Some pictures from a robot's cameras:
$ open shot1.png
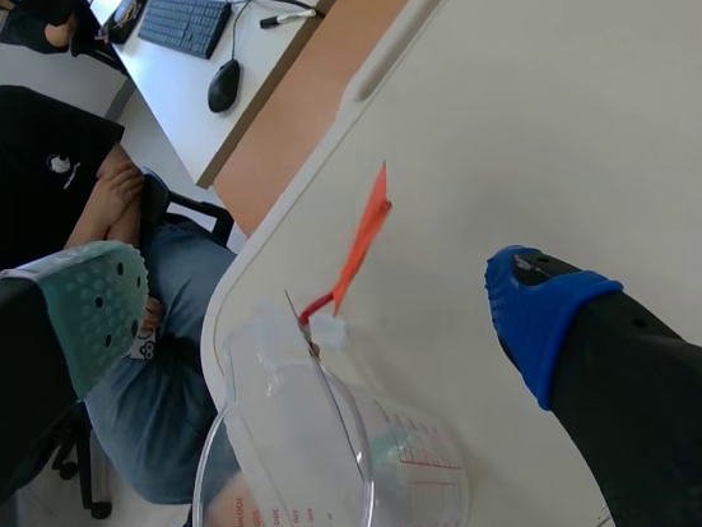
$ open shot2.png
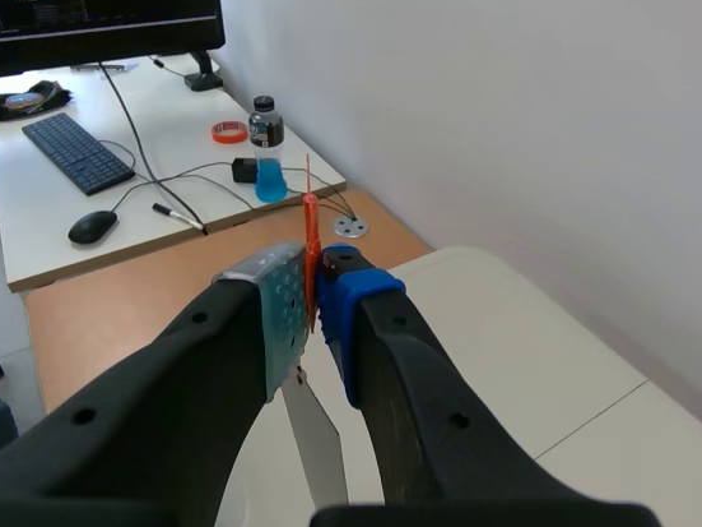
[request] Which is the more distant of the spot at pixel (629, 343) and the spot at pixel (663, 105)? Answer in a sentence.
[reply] The spot at pixel (629, 343) is more distant.
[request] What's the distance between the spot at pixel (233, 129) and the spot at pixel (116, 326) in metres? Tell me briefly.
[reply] Approximately 0.668 m.
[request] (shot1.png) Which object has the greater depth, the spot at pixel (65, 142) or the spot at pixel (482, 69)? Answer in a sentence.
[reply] The spot at pixel (65, 142) is the farther one.
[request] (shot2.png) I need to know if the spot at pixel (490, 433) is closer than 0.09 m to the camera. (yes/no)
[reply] Yes
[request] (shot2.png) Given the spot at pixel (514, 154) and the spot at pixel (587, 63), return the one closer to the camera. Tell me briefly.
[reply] The spot at pixel (587, 63), I think.
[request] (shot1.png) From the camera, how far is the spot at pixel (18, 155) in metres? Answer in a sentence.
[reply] That's 1.035 m.
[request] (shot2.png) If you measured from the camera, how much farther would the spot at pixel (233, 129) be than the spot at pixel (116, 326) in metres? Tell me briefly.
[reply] by 0.484 m
